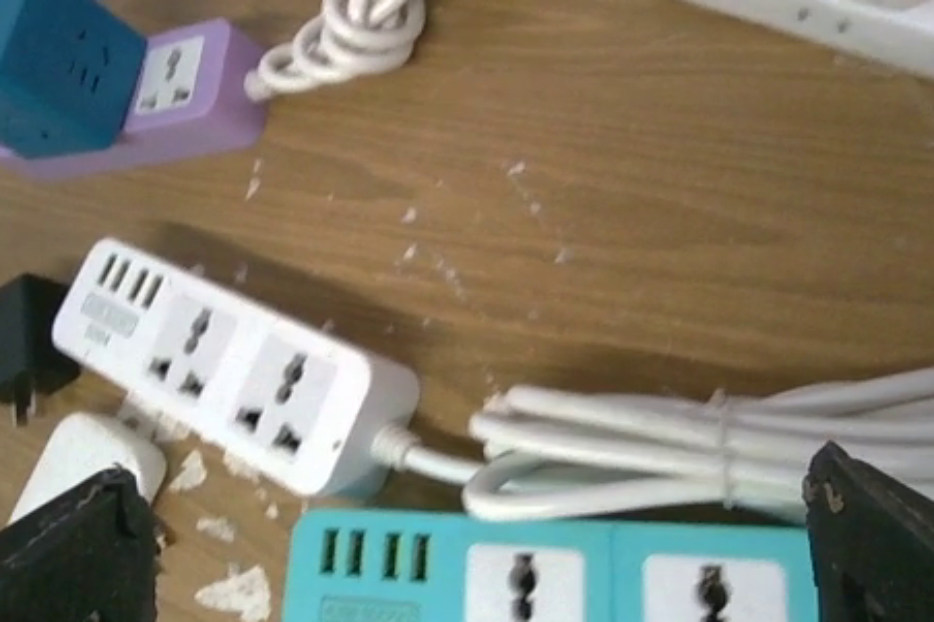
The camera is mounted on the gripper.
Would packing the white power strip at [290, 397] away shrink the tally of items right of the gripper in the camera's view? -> No.
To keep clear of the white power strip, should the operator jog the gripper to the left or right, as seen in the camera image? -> Right.
